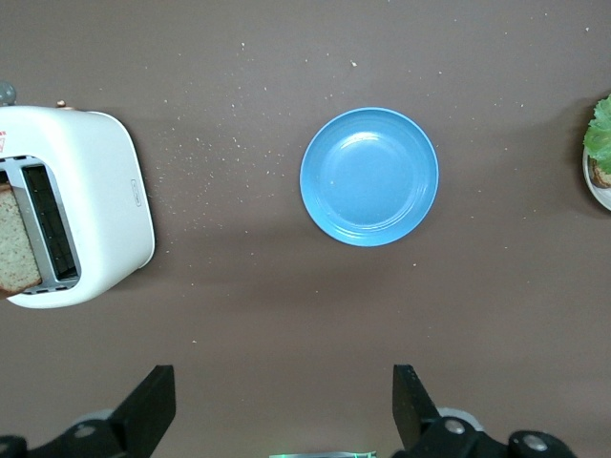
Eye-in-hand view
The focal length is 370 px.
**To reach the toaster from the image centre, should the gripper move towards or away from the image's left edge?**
Towards.

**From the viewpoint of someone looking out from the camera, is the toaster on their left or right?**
Left.

